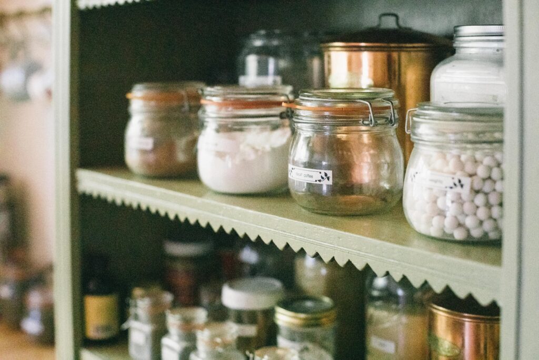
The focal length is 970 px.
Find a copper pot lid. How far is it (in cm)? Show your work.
Pixel: (387, 37)
Edge pixels: (321, 45), (449, 39)
Size in the image = √((449 - 321)² + (45 - 39)²) = 128 px
Real size ≈ 15.2 cm
Depth = focal length × real size / size in the image = 970 × 15.2 / 128 = 115.2 cm
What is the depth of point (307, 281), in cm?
130.9
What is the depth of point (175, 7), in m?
1.481
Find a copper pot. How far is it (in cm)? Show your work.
Pixel: (386, 64)
Edge pixels: (322, 50), (429, 74)
Size in the image = √((429 - 322)² + (74 - 50)²) = 110 px
Real size ≈ 13.0 cm
Depth = focal length × real size / size in the image = 970 × 13.0 / 110 = 114.6 cm
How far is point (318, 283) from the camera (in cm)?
129.7
